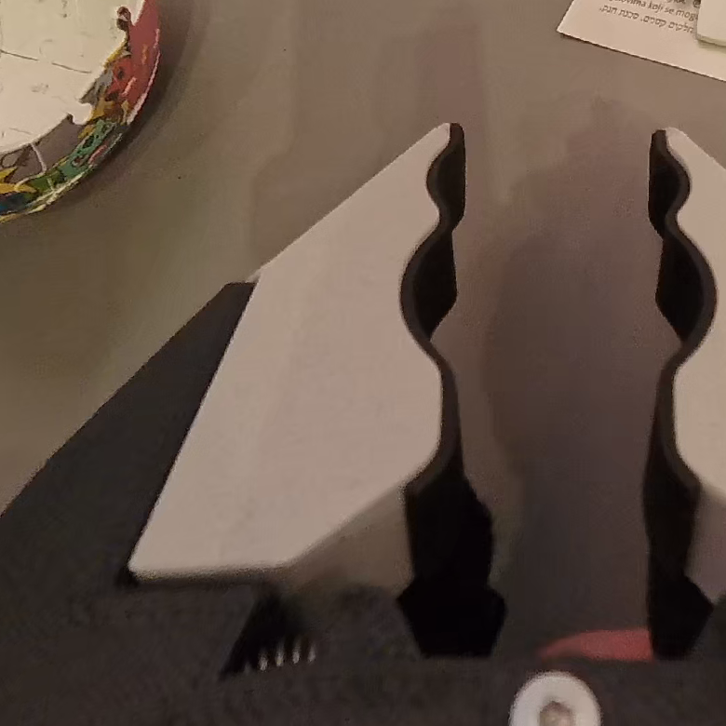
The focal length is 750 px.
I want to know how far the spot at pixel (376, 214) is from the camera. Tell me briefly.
Depth: 108 millimetres.

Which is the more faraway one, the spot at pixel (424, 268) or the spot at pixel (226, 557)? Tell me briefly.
My answer is the spot at pixel (424, 268).

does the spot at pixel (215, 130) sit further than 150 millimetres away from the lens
Yes.

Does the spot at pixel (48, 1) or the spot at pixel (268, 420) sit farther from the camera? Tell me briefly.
Looks like the spot at pixel (48, 1).

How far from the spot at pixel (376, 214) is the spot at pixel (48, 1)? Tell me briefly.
201 millimetres

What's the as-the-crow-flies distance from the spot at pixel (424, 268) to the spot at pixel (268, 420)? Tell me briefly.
They're about 30 millimetres apart.

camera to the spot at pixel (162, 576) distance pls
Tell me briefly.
I'd say 73 millimetres.

